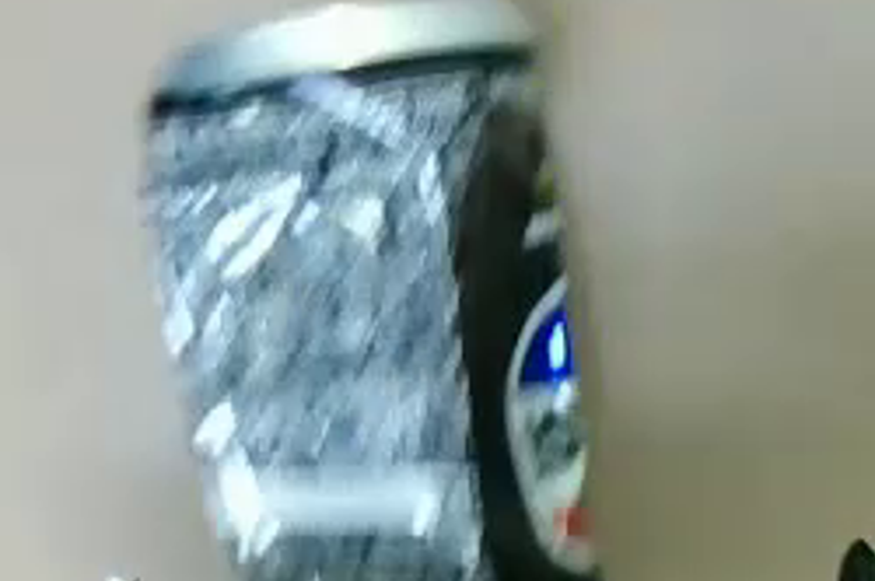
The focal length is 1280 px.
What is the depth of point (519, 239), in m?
0.161
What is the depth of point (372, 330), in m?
0.151
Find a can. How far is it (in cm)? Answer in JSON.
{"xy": [351, 194], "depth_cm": 14.7}
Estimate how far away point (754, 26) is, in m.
0.181
